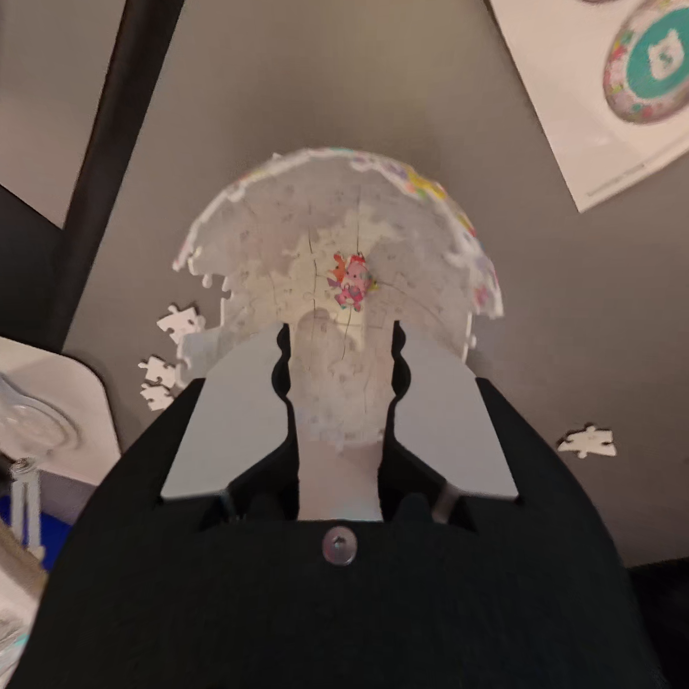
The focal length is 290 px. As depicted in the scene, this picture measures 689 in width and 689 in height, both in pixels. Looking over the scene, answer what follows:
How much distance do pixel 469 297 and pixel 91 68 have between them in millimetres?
226

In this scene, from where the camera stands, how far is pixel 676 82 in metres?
0.12

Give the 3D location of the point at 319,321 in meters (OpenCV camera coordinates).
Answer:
(-0.016, -0.015, 0.191)

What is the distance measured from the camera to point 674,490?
0.24 metres

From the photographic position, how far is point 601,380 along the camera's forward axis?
0.661 feet

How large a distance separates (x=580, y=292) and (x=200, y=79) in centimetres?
24.1

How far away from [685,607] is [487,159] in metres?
0.48

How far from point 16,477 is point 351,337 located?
447 millimetres

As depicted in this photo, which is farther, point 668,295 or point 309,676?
point 668,295

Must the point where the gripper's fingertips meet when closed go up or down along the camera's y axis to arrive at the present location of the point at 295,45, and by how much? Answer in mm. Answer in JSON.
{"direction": "up", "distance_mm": 131}

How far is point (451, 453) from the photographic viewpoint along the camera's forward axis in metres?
0.07

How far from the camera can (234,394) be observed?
0.280 ft

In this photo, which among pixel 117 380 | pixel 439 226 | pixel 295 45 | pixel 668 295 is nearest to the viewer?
pixel 439 226

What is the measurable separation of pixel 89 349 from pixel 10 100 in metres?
0.18

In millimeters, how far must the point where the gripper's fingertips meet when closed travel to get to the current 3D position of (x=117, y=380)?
259

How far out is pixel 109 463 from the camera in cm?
35.2

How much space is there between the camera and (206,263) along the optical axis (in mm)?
120

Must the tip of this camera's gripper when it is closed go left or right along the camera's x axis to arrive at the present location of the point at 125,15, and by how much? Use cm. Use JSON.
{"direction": "left", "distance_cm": 10.4}

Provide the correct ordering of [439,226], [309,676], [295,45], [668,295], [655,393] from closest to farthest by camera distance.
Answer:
[309,676] < [439,226] < [295,45] < [668,295] < [655,393]

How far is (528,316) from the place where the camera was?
0.19m

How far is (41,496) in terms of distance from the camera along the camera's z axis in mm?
439

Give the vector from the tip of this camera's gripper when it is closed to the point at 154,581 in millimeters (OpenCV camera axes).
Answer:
(-28, 46, -98)

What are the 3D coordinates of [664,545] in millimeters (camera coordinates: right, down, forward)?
(313, 197, 283)

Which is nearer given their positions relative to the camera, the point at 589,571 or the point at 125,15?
the point at 589,571

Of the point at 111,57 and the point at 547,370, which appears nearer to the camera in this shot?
the point at 111,57

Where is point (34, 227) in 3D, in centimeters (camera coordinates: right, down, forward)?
(-22.0, -8.3, 20.5)

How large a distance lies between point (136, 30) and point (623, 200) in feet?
0.84
